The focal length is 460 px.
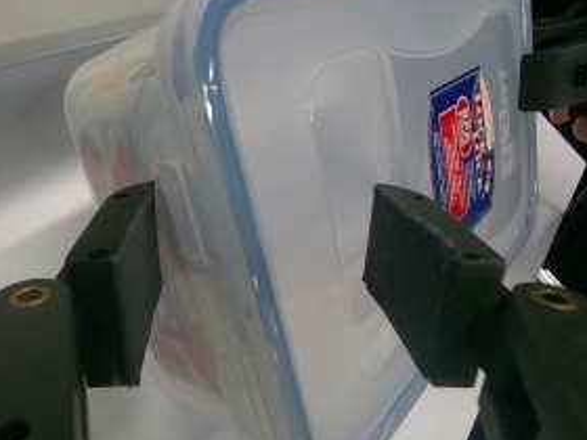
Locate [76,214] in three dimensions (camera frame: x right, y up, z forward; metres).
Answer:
(-0.081, 0.002, 0.161)

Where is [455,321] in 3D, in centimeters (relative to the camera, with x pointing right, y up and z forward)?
(2.7, -1.7, 7.9)

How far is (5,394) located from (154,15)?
0.673ft

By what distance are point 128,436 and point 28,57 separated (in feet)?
0.49

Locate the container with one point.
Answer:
(336, 137)

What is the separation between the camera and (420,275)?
0.279ft

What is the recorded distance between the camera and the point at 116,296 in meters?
0.07

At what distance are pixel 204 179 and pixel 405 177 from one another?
8.1 cm

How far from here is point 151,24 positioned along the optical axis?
214 millimetres

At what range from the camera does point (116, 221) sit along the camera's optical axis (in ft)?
0.27

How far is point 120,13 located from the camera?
0.650ft

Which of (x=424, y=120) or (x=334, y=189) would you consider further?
(x=424, y=120)

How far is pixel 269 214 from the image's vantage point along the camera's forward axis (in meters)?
0.10

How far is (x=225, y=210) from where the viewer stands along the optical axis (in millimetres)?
87

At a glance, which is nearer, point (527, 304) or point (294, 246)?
point (527, 304)

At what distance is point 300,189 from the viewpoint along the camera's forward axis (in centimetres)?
10.5

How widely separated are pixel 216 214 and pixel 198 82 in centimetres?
2.5

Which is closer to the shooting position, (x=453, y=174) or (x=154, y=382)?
(x=154, y=382)
